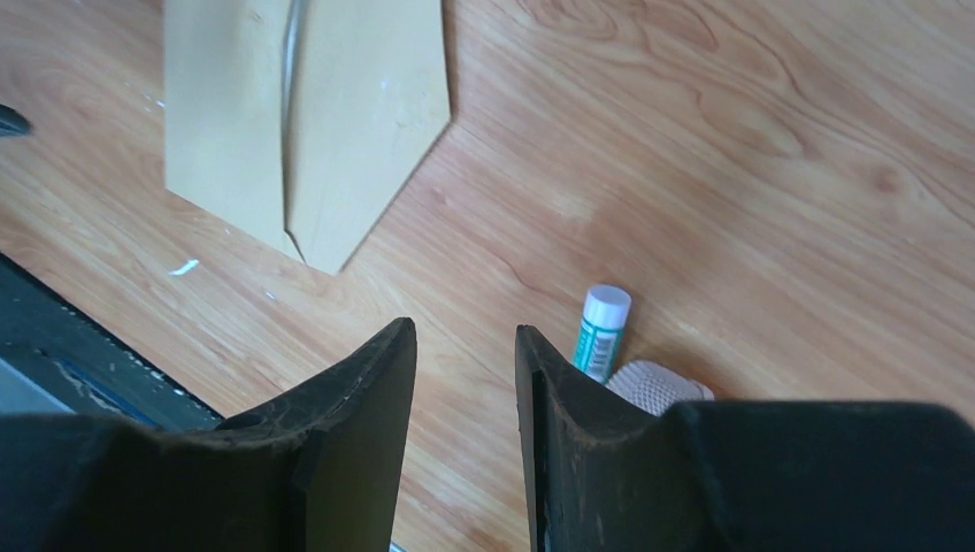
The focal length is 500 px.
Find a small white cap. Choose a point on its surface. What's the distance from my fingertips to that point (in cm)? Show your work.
Where the fingertips would meet: pixel (462, 333), depth ≈ 14.9 cm
Small white cap: pixel (607, 299), depth ≈ 22.2 cm
Ahead = object depth - fingertip depth = 22.2 - 14.9 = 7.3 cm
Right of the fingertips ≈ 6.2 cm
Down from the fingertips ≈ -0.6 cm
Straight-line distance = sqrt(ahead^2 + right^2 + down^2) = sqrt(7.3^2 + 6.2^2 + (-0.6)^2) = 9.6 cm
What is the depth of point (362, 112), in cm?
23.7
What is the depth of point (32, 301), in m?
0.408
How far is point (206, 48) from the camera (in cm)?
25.4
